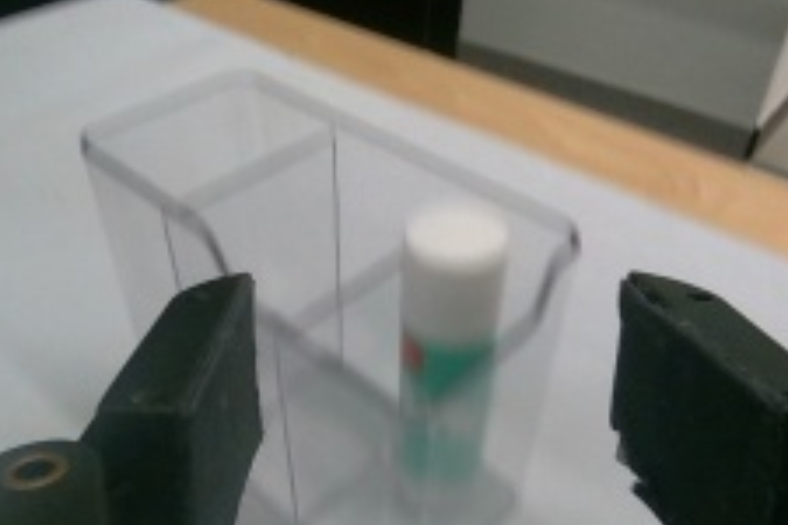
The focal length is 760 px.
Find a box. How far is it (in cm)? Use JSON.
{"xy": [253, 183], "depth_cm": 21.2}
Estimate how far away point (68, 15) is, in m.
0.558
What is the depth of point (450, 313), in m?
0.183
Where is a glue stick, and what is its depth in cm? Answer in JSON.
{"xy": [457, 243], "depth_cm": 18.0}
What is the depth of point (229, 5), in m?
0.628
